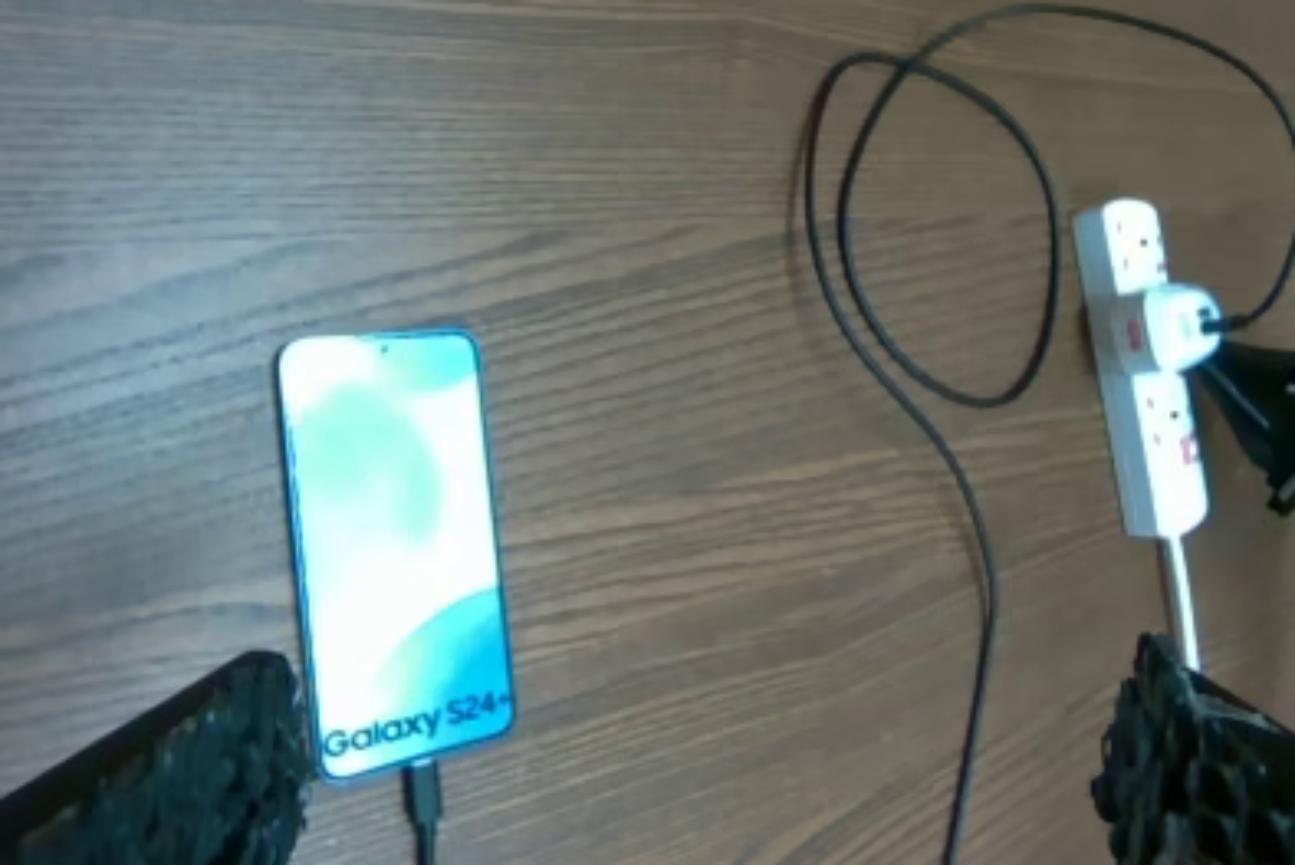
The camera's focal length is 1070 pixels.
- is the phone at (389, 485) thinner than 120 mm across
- yes
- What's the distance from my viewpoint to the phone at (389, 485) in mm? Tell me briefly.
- In this image, the depth of the phone at (389, 485) is roughly 398 mm.
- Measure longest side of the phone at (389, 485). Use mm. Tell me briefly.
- From one end to the other, the phone at (389, 485) is roughly 158 mm.
